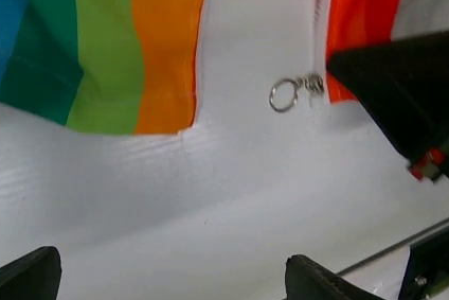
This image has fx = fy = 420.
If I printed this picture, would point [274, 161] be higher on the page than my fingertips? yes
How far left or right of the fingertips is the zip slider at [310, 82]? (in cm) 8.3 cm right
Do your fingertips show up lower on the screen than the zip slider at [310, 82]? yes
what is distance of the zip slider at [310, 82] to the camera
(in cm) approximately 26.5 cm
